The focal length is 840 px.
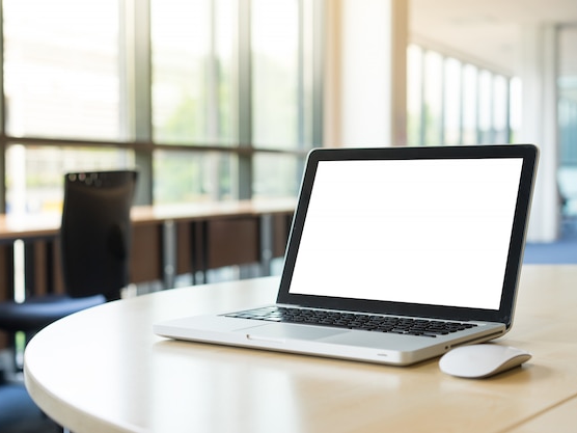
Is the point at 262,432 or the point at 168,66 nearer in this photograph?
the point at 262,432

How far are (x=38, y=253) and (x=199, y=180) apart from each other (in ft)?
7.13

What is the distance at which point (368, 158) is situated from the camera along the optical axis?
122 cm

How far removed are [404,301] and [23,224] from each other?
9.02 ft

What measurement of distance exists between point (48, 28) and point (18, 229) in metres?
2.03

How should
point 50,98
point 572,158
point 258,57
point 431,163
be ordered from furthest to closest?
point 572,158 → point 258,57 → point 50,98 → point 431,163

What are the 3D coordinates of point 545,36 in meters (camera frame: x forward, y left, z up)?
(11.10, -3.39, 2.37)

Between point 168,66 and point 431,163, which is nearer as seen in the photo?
point 431,163

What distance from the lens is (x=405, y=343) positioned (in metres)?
0.92

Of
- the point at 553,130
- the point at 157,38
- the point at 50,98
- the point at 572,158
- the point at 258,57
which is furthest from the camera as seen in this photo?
the point at 572,158

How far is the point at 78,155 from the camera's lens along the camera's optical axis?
5.04m

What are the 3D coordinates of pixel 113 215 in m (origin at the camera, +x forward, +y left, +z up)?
(3.31, 0.69, 0.00)

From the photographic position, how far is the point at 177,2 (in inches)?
236

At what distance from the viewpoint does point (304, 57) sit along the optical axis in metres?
7.48

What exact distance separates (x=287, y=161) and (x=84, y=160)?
98.2 inches

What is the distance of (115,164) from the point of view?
5422mm

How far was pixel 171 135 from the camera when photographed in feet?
19.2

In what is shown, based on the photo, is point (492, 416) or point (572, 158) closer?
point (492, 416)

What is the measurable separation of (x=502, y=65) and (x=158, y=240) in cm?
1048

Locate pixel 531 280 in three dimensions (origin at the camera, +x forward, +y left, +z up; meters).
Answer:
(1.64, -0.47, -0.13)

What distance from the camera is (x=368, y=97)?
722 cm

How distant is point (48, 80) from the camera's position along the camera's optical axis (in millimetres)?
4885

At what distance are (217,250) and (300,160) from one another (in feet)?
7.53
